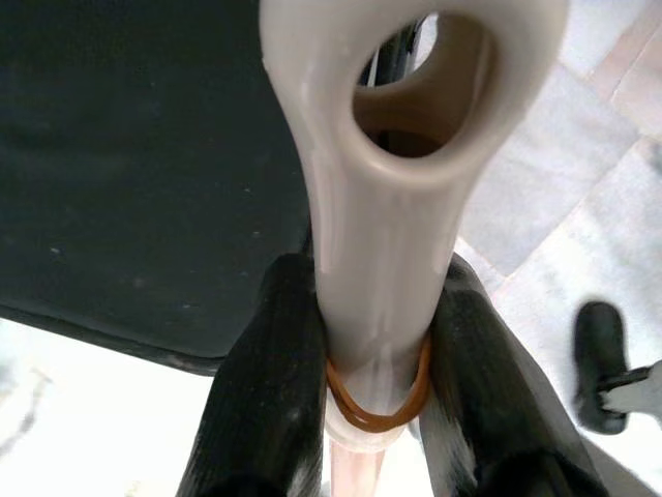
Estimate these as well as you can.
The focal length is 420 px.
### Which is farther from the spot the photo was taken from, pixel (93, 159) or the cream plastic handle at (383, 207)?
pixel (93, 159)

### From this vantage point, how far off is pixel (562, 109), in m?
approximately 0.676 m

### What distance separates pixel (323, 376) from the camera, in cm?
approximately 6.4 cm

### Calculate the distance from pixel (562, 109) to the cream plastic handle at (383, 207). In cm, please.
approximately 74.7 cm

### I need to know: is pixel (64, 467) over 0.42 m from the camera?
yes

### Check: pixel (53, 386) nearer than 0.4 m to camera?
no

